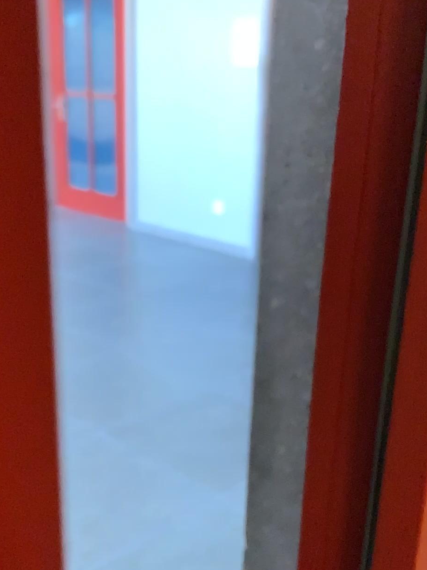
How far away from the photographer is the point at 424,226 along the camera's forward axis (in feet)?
0.78

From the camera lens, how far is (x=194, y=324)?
447cm

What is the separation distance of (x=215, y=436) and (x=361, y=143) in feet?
9.76

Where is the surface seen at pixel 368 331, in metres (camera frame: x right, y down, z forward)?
(0.05, 0.02, 0.27)

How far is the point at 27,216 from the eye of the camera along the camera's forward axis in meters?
0.32

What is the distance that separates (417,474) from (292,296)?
0.59 ft

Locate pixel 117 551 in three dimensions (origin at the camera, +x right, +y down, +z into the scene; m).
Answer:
(-0.31, 0.85, 2.37)

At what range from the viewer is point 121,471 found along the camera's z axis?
285cm

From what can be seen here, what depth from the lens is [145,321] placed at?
181 inches

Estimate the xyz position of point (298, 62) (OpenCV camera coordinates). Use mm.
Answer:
(42, -110, 388)

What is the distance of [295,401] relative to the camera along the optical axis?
45 centimetres

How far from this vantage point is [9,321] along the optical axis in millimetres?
335

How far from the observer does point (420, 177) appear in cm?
24

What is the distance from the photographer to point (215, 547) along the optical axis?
242 cm
